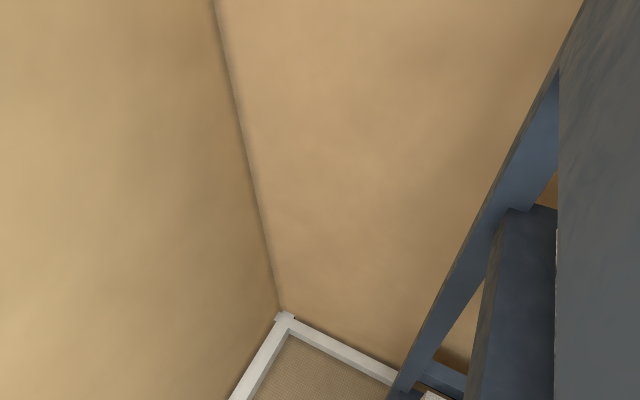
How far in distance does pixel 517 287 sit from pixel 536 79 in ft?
1.270

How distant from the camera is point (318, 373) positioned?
1.796 metres

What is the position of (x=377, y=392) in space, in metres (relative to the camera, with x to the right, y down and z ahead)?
(0.304, 1.018, 1.728)

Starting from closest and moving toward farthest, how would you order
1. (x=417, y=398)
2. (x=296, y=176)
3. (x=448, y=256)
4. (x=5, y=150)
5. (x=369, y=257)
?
(x=5, y=150) → (x=448, y=256) → (x=296, y=176) → (x=369, y=257) → (x=417, y=398)

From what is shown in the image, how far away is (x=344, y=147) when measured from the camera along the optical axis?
905 millimetres

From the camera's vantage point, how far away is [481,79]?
0.631 metres

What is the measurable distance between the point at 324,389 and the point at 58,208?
1.584m

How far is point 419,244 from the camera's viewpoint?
102.3 centimetres

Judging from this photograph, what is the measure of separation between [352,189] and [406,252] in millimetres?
288

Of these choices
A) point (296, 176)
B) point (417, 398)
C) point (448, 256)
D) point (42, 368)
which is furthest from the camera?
point (417, 398)

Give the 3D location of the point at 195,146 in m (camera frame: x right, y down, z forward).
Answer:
(-0.342, -0.147, 0.897)

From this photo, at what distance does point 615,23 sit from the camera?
9.76 inches

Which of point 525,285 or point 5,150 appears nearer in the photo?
point 525,285

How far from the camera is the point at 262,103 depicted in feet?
3.081

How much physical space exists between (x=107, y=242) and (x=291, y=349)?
1.412m

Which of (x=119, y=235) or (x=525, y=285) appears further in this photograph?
(x=119, y=235)

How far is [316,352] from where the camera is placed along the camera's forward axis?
1873 mm

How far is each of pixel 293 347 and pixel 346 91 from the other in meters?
1.588

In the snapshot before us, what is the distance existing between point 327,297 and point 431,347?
663 millimetres

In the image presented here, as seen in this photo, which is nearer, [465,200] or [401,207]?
[465,200]

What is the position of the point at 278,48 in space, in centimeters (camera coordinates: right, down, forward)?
(-10.1, -36.9, 79.5)

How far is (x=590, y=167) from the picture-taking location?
201 mm

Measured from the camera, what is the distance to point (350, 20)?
0.673 metres
